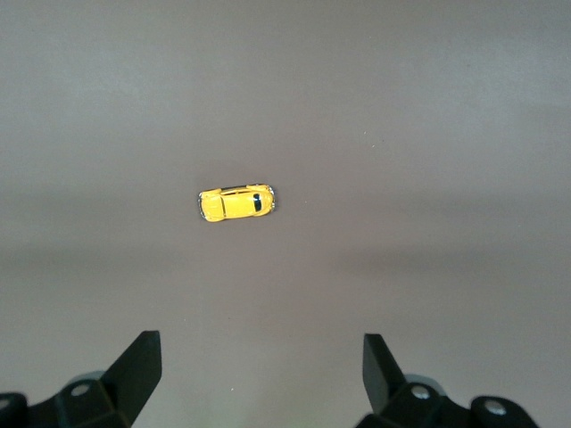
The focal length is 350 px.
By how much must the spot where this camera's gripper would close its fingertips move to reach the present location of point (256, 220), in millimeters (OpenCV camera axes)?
(-37, -52, 365)

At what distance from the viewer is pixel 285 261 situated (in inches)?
21.42

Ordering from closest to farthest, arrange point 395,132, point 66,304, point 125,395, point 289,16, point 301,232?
point 125,395 → point 289,16 → point 395,132 → point 301,232 → point 66,304

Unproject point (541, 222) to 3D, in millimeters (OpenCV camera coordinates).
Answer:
(386, 11, 521)

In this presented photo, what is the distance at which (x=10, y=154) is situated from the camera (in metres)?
0.508

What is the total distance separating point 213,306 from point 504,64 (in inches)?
21.95

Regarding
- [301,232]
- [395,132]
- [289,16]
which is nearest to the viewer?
[289,16]

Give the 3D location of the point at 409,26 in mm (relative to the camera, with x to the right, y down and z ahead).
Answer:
(163, -253, 458)

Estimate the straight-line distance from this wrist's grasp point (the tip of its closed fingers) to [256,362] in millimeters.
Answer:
471

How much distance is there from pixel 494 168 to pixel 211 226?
1.411ft

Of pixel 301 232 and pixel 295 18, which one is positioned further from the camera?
pixel 301 232

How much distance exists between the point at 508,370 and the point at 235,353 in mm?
470

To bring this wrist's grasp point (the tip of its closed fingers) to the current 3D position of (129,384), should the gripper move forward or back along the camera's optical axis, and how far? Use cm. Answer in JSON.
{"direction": "back", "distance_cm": 4.3}

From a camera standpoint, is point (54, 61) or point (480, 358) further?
point (480, 358)

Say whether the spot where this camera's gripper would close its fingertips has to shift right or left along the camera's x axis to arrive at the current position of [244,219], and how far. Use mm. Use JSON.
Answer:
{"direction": "left", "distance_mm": 55}

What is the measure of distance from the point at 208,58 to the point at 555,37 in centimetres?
46.8

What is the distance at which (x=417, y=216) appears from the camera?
522 mm

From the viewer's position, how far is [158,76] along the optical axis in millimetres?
478

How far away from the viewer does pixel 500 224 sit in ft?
1.716

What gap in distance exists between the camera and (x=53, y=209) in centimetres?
52.8

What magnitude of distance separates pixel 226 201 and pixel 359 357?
1.144 feet

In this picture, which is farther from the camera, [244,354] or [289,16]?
[244,354]

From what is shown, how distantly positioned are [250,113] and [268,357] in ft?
1.312

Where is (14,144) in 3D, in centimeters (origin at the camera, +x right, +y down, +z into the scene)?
(-40.2, -10.5, 50.4)

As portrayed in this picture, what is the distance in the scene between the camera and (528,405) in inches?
23.59

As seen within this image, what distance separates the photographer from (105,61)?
0.473m

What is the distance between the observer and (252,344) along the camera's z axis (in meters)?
0.583
